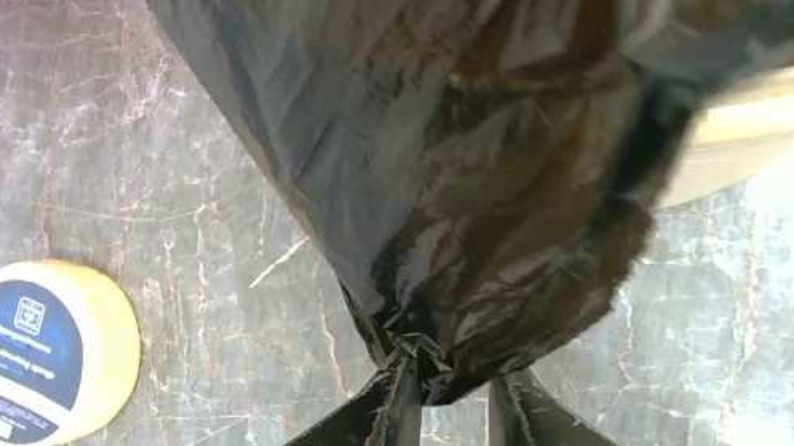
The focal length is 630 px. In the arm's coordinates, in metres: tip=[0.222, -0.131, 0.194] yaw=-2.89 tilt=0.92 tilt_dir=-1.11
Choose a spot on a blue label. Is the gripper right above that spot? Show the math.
Blue label: at (16, 331)
Going straight down, the gripper lands at: (453, 361)
Error right in the picture: about -0.299 m
Error up in the picture: about -0.004 m
Picture right, in the arm's axes = (cos(yaw), sin(yaw)) = (cos(-2.89), sin(-2.89)) = (-0.969, -0.249)
Picture up, in the arm's axes = (-sin(yaw), cos(yaw)) = (0.249, -0.969)
Move = error right * picture right + error up * picture up = -0.299 * (-0.969, -0.249) + (-0.004) * (0.249, -0.969) = (0.289, 0.078) m
Target = tip + move = (0.222, -0.131) + (0.289, 0.078) = (0.511, -0.053) m
Distance to move = sqrt(0.289^2 + 0.078^2) = 0.299 m
Lined up (within 0.02 m)? 0.299 >= 0.02, so no
